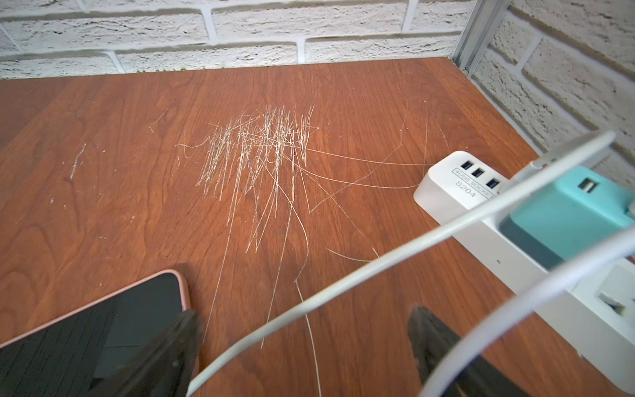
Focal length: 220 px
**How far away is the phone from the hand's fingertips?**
Approx. 16.7 centimeters

